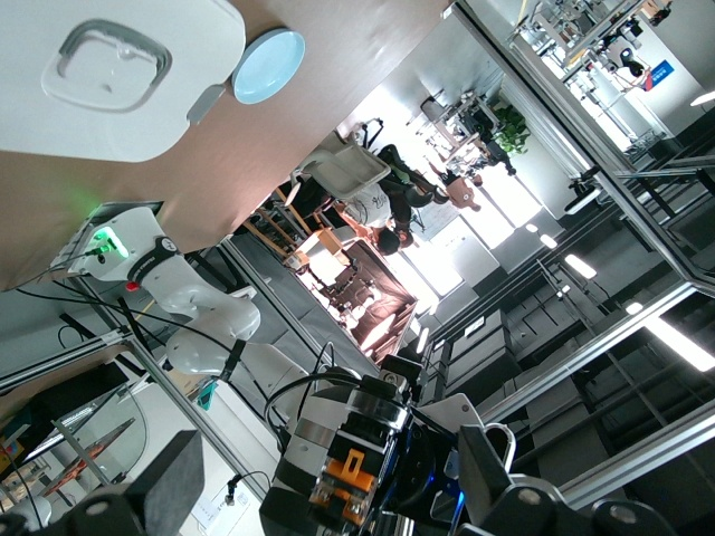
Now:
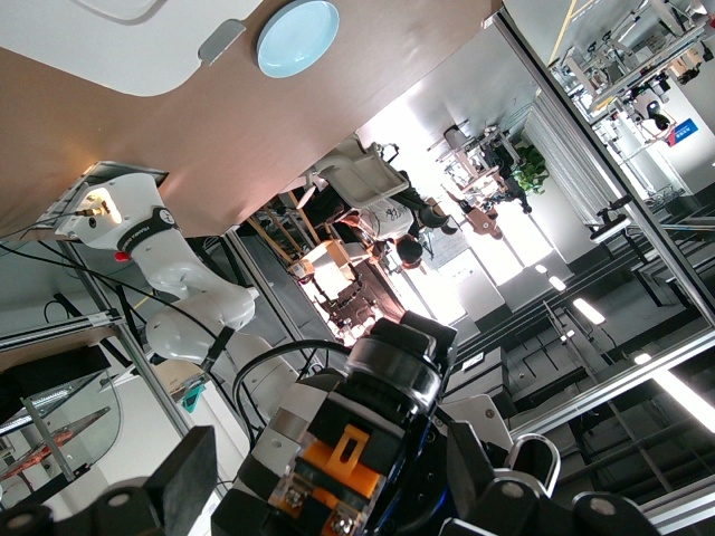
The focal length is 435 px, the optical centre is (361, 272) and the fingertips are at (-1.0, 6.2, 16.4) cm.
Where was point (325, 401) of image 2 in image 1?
[336, 435]
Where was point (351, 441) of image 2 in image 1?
[354, 458]
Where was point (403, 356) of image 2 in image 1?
[380, 401]
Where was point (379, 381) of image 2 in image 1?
[367, 418]
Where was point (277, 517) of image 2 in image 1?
[316, 508]
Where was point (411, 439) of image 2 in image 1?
[400, 441]
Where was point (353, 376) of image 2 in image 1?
[350, 416]
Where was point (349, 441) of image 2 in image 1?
[352, 459]
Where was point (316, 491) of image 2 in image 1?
[336, 491]
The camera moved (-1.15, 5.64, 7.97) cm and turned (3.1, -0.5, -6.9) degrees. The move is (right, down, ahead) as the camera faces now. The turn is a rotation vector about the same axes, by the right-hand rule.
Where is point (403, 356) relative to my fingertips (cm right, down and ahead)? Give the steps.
In image 1: (380, 401)
Lens distortion: small
Without the rotation = (380, 401) rotated by (-3.1, 0.5, 6.9) degrees = (367, 429)
Disparity in y = 429 - 356 = 73 px
Pixels from centre = 429 - 272 = 157 px
Depth = (focal length * move down - pixels from centre * move ahead) / disparity = (435 * 5.64 - 157 * 7.97) / 73 = (2453.4 - 1251.29) / 73 = 1202.11 / 73 = 16.5 cm
Right of the camera = (x - centre x) * depth / focal length = (403 - 361) * 16.5 / 435 = 1.6 cm
Down from the camera = (y - centre y) * depth / focal length = (356 - 272) * 16.5 / 435 = 3.2 cm
Offset = (right, down, depth) - fingertips = (1.6, 3.2, 16.5) - (-1.0, 6.2, 16.4) = (2.6, -3.0, 0.1) cm
Is that point where the fingertips would close? no
